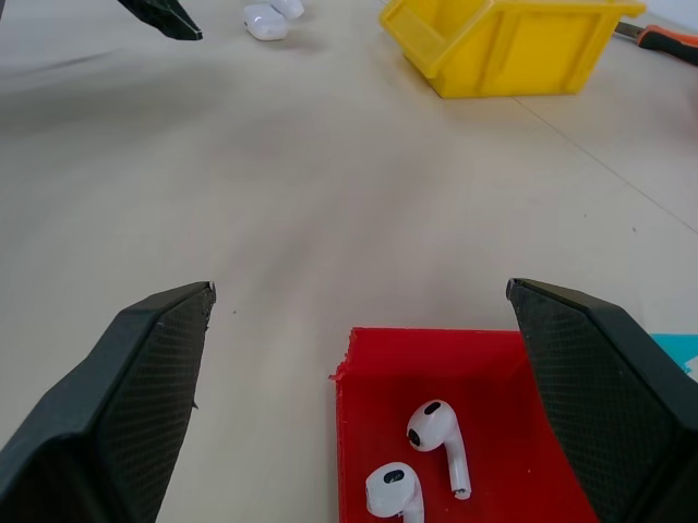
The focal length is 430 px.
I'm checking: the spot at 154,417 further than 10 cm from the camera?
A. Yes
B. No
B
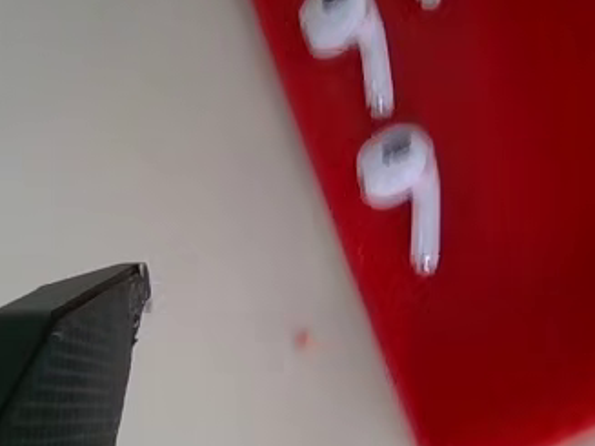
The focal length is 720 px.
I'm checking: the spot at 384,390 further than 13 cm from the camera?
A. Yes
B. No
A
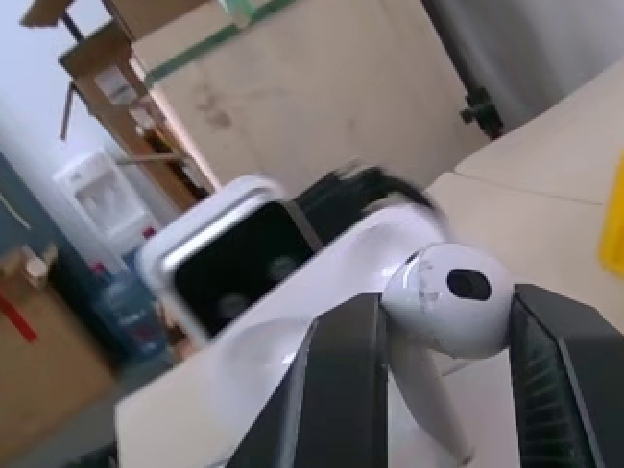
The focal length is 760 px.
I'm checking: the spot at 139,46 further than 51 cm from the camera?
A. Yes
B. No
A
